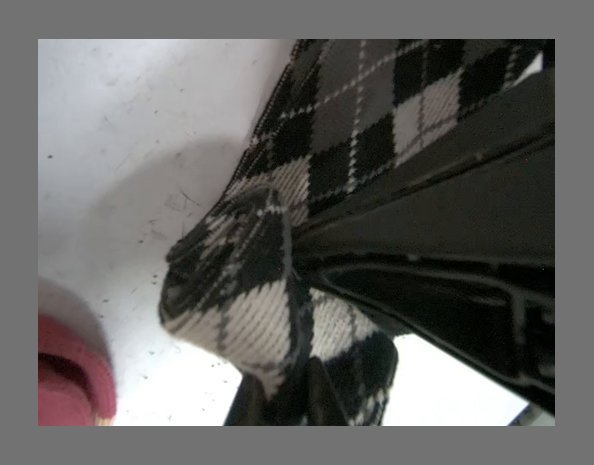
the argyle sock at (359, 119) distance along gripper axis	53 millimeters
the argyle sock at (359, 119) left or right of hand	Right
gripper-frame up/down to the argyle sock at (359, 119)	Up: 60 millimeters
